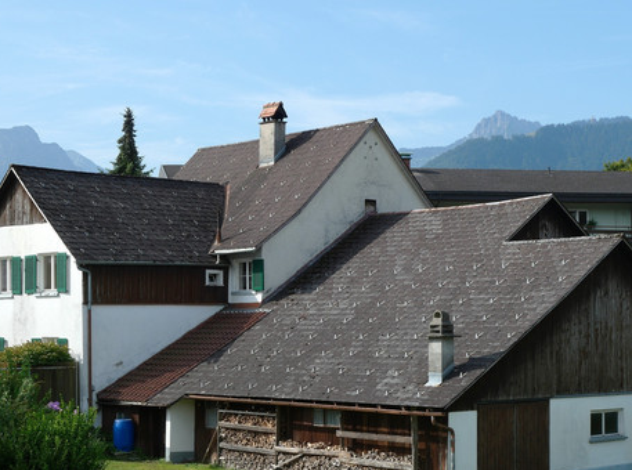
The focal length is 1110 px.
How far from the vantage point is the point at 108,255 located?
35584 mm

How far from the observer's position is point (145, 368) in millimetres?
35345

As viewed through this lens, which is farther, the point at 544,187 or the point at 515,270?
the point at 544,187

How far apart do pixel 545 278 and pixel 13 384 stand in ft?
45.2

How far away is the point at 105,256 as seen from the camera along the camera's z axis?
35.5 metres

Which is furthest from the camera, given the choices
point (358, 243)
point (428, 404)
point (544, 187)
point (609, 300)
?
point (544, 187)

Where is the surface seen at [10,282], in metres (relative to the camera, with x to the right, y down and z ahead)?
(-10.89, 1.70, 39.88)

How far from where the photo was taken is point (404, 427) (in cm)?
2666

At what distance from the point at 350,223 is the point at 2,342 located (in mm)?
13171

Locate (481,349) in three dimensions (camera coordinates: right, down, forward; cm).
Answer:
(402, 276, 2680)

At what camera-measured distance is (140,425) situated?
112 ft

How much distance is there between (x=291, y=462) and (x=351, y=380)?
3113mm

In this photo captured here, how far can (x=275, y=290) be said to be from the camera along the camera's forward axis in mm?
36411

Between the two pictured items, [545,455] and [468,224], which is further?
[468,224]

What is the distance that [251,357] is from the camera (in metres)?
32.5

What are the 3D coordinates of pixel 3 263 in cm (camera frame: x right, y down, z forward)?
(-1136, 103, 4070)

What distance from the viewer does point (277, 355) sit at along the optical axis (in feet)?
104

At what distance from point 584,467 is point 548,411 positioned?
7.11 feet

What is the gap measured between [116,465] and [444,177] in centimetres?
4547

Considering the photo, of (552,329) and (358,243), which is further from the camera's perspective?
(358,243)

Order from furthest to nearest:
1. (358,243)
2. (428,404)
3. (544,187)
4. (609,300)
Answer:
1. (544,187)
2. (358,243)
3. (609,300)
4. (428,404)

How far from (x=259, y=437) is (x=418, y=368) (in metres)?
5.78

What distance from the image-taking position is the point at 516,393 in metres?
27.1
